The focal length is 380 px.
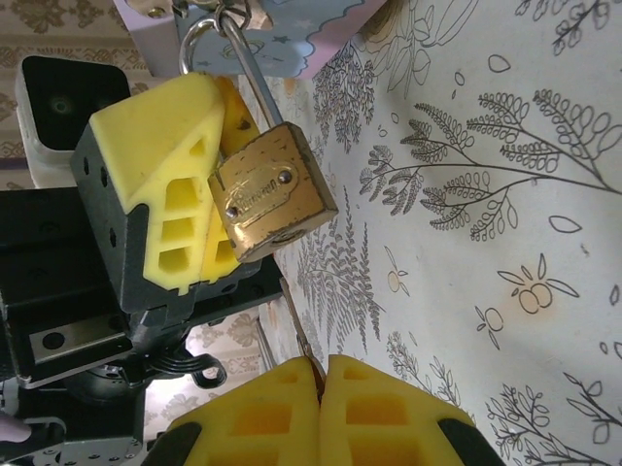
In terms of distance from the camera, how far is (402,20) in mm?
115

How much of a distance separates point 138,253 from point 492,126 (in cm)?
9.6

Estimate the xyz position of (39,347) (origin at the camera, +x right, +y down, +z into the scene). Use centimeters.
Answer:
(-8.9, 3.7, 12.2)

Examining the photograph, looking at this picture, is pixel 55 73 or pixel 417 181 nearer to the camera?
pixel 417 181

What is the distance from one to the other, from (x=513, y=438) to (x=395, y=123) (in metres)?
0.096

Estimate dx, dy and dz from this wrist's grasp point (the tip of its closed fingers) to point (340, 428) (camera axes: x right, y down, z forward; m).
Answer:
(0.003, -0.004, -0.032)

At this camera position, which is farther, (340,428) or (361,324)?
(361,324)

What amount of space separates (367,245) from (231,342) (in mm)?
630

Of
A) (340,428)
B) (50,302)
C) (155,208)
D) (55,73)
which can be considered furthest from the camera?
(55,73)

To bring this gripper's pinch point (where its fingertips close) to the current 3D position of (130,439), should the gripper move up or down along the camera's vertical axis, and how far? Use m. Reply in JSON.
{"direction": "down", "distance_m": 0.081}

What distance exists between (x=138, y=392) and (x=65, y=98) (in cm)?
15.7

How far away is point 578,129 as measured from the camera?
2.55 inches

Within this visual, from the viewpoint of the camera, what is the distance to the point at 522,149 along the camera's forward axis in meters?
0.077

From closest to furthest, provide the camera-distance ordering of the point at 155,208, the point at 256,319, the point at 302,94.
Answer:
the point at 155,208 < the point at 302,94 < the point at 256,319

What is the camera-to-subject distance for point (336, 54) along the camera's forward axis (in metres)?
0.173

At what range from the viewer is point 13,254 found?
0.126m

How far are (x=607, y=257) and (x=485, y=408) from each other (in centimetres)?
5.4

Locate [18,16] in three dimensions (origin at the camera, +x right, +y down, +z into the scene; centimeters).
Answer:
(-45.0, -33.1, 57.4)

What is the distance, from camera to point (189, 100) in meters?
0.100

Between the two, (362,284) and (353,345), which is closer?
(362,284)

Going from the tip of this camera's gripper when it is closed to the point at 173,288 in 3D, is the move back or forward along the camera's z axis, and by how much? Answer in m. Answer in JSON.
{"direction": "forward", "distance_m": 0.028}

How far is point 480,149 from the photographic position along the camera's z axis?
89 mm

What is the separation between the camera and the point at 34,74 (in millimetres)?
155

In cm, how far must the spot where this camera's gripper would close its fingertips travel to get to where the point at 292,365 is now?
1.3

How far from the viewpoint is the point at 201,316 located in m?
0.145

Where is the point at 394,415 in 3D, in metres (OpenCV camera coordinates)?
(0.015, 0.034, 0.071)
